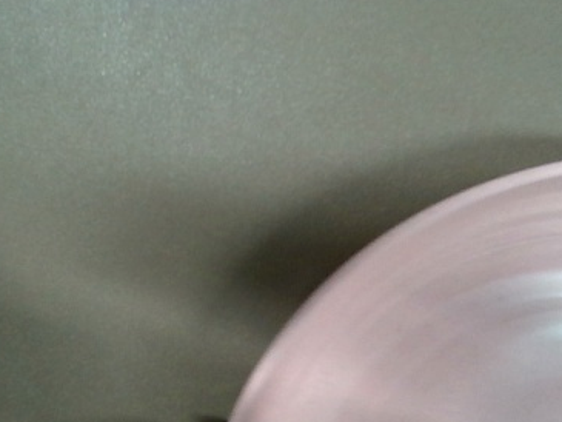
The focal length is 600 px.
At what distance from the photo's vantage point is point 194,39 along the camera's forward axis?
0.156 m

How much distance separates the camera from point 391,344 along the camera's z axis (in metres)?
0.154

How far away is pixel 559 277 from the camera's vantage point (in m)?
0.152

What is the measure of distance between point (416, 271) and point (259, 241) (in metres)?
0.042

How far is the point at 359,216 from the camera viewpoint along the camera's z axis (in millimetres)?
161

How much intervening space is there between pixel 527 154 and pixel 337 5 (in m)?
0.062

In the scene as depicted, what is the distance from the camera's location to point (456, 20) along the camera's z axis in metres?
0.156

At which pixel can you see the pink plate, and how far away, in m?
(528, 401), 0.157 m

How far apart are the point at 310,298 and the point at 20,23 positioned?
0.104 m

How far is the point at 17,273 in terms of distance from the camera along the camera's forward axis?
0.530 ft

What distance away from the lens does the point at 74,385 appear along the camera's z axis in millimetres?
165

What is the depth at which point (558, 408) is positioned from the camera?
0.157 m

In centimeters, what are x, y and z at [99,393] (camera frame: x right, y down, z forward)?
(-5.2, 5.2, 16.5)

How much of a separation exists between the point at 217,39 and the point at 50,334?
9.3cm

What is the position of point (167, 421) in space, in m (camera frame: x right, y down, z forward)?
(-0.033, 0.060, 0.166)
